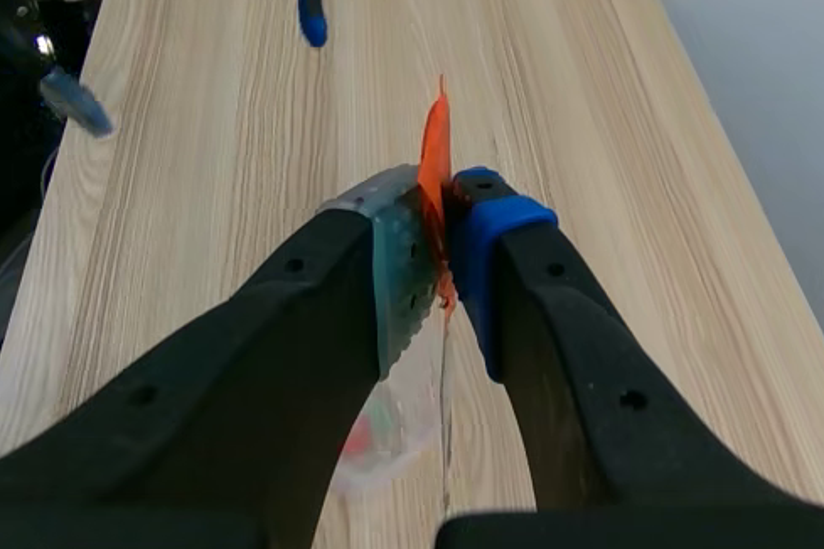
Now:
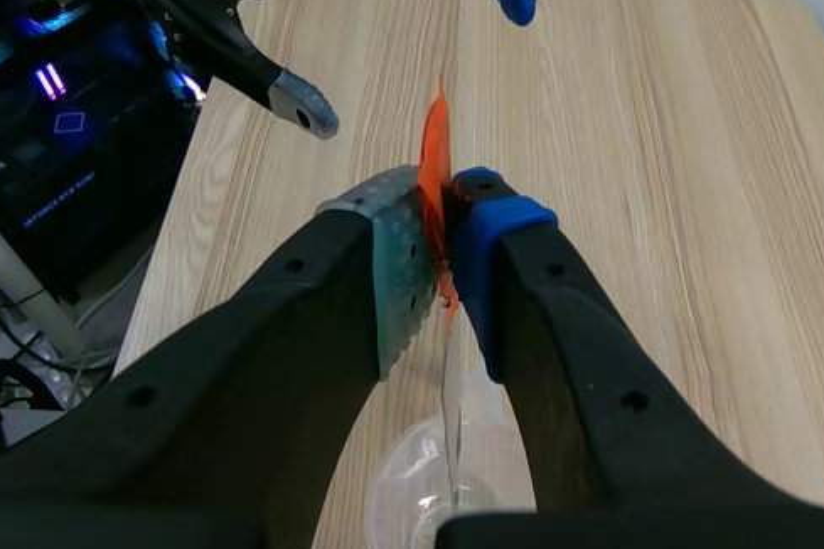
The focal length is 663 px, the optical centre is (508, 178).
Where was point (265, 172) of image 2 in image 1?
[153, 137]
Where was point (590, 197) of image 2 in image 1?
[464, 148]
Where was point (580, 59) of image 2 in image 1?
[450, 30]
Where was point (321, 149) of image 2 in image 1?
[207, 114]
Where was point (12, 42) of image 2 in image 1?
out of view
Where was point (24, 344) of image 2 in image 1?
out of view
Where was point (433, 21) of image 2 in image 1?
out of view
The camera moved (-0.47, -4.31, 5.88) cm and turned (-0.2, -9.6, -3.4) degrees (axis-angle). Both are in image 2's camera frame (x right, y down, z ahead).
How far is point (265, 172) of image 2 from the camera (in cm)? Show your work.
Same point in image 1: (153, 137)
Lens distortion: small
Without the rotation = (153, 137) rotated by (0.2, 9.6, 3.4) degrees = (288, 121)
Shift in y = 121 - 172 = -51 px
Pixels from centre = 121 - 178 = -57 px
Depth = (focal length * move down - pixels from centre * move ahead) / shift = (663 * (-4.31) - (-57) * 5.88) / (-51) = (-2857.53 - (-335.16)) / (-51) = -2522.37 / (-51) = 49.5 cm
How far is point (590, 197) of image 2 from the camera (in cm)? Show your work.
Same point in image 1: (464, 148)
Lens distortion: small
Without the rotation = (464, 148) rotated by (0.2, 9.6, 3.4) degrees = (577, 146)
Shift in y = 146 - 197 = -51 px
Pixels from centre = 146 - 178 = -32 px
Depth = (focal length * move down - pixels from centre * move ahead) / shift = (663 * (-4.31) - (-32) * 5.88) / (-51) = (-2857.53 - (-188.16)) / (-51) = -2669.37 / (-51) = 52.3 cm
